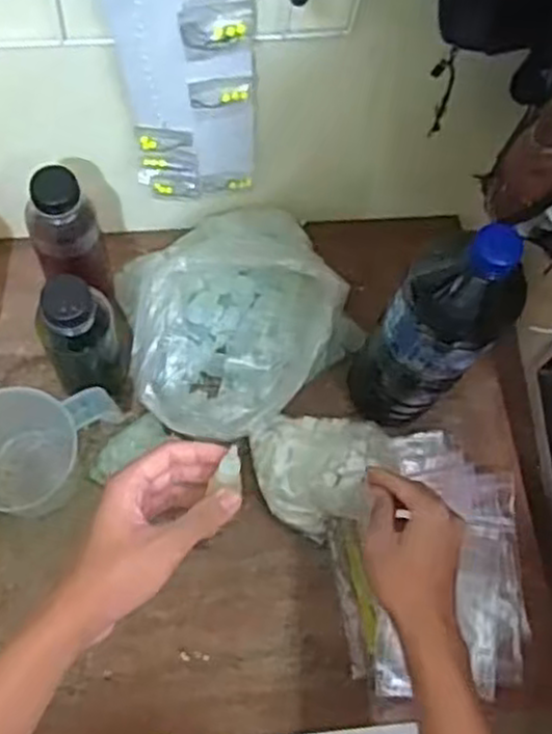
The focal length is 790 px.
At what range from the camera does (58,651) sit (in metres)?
0.47

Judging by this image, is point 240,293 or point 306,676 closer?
point 306,676

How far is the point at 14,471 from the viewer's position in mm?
722

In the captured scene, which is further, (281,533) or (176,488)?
(281,533)

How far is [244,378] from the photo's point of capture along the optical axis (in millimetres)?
756

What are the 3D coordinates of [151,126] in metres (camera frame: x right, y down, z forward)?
(-0.103, -0.200, 0.636)

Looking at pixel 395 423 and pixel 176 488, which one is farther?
pixel 395 423

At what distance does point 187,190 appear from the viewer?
2.350 ft

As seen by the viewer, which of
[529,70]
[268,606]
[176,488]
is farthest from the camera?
[268,606]

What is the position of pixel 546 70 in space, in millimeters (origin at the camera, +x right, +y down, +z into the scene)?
(168, -186, 490)

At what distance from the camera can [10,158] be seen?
691 mm

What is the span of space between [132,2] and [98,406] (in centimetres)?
33.7

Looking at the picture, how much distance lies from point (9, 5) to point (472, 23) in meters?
0.31

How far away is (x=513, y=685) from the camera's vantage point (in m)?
0.71

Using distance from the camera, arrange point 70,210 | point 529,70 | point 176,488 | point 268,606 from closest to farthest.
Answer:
1. point 529,70
2. point 176,488
3. point 70,210
4. point 268,606

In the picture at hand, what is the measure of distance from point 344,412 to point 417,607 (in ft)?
0.76

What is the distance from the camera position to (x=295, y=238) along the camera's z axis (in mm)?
759

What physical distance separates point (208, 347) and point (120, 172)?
7.38 inches

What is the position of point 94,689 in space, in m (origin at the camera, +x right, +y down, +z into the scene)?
(-0.155, 0.274, 0.675)

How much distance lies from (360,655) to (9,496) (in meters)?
0.34

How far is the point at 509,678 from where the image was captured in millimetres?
708

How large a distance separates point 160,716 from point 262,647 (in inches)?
4.08

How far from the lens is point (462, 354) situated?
0.59m
